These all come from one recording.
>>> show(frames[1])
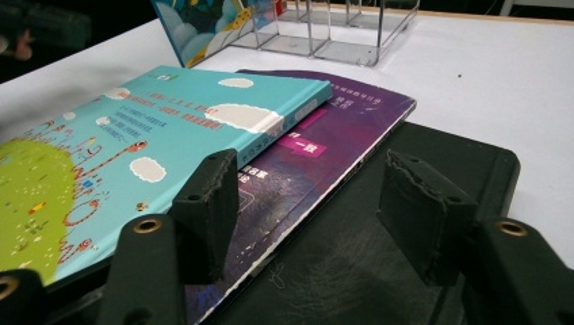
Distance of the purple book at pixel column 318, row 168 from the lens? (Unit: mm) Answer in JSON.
{"estimate_mm": 153}

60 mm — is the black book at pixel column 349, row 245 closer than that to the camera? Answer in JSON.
{"estimate": false}

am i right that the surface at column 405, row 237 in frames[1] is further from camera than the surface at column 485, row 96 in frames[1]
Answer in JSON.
{"estimate": false}

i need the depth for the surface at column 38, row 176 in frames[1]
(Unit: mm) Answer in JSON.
{"estimate_mm": 198}

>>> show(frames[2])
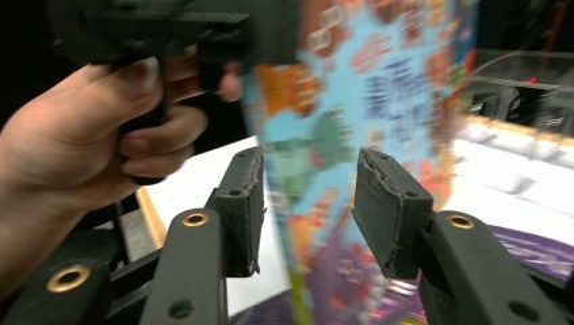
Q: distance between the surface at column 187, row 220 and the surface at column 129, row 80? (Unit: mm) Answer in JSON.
{"estimate_mm": 99}

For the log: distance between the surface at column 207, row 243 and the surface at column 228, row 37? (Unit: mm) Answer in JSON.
{"estimate_mm": 77}

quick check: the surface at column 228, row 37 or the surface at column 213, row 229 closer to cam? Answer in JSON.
{"estimate": "surface at column 213, row 229"}

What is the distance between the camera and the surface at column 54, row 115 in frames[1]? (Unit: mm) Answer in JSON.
{"estimate_mm": 328}

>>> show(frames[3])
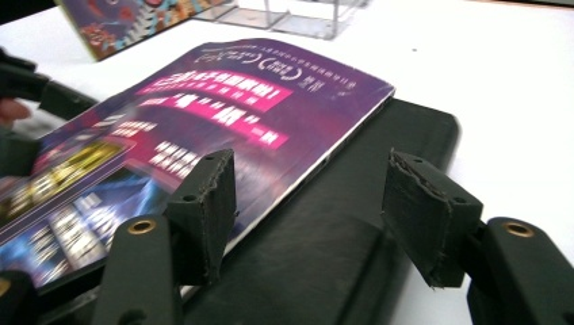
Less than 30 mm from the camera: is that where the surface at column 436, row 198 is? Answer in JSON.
{"estimate": false}

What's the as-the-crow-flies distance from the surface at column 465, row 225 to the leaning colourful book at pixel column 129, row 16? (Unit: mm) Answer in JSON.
{"estimate_mm": 376}

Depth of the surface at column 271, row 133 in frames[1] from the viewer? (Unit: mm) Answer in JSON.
{"estimate_mm": 164}

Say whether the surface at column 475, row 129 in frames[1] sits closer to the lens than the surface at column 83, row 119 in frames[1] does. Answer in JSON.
{"estimate": true}

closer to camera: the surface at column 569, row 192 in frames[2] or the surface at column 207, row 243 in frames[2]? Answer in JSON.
{"estimate": "surface at column 207, row 243 in frames[2]"}

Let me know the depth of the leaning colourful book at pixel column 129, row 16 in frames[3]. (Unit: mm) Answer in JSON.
{"estimate_mm": 322}

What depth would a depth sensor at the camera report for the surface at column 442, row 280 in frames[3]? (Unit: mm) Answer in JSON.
{"estimate_mm": 74}

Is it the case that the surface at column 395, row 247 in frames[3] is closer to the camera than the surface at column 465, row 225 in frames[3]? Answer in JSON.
{"estimate": false}

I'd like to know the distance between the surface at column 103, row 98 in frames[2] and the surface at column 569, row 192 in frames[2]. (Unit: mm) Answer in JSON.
{"estimate_mm": 435}

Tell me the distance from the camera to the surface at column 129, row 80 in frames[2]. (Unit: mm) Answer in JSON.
{"estimate_mm": 138}

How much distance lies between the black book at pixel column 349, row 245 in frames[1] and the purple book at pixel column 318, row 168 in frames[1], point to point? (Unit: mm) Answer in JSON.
{"estimate_mm": 43}

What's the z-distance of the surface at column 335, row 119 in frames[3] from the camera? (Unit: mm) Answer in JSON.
{"estimate_mm": 154}

